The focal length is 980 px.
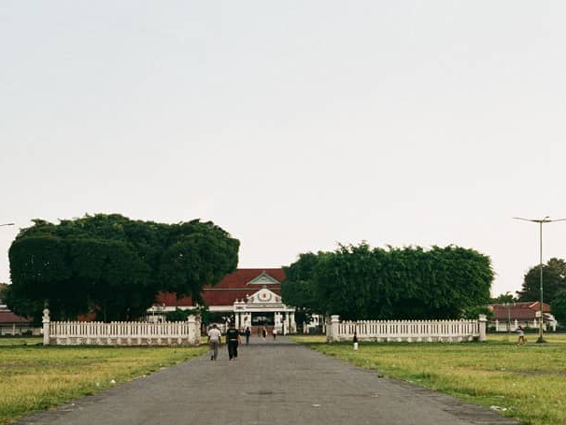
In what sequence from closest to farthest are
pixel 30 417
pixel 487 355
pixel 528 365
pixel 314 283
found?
1. pixel 30 417
2. pixel 528 365
3. pixel 487 355
4. pixel 314 283

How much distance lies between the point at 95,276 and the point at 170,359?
78.2 ft

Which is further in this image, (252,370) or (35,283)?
(35,283)

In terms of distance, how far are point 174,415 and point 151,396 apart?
373 centimetres

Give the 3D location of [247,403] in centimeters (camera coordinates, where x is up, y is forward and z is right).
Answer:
(-321, 1631, -59)

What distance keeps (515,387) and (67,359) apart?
2143 cm

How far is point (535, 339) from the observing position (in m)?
65.4

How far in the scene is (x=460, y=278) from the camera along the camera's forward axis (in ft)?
205

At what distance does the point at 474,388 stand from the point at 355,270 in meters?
42.0

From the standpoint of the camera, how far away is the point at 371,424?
42.3 feet

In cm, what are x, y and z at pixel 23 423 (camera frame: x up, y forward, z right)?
(-288, 1313, -354)

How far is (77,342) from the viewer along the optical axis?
56521 millimetres

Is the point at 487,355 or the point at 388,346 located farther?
the point at 388,346

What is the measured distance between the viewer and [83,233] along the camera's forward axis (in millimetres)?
60479

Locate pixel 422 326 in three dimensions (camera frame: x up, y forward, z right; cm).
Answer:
(-700, 5987, 858)

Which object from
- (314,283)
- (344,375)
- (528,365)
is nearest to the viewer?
(344,375)

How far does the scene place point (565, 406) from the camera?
14867mm

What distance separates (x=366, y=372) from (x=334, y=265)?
35.5m

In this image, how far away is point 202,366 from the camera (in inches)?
1169

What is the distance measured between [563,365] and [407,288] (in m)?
32.1

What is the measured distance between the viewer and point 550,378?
22.3 meters

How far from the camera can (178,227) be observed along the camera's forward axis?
6250 cm
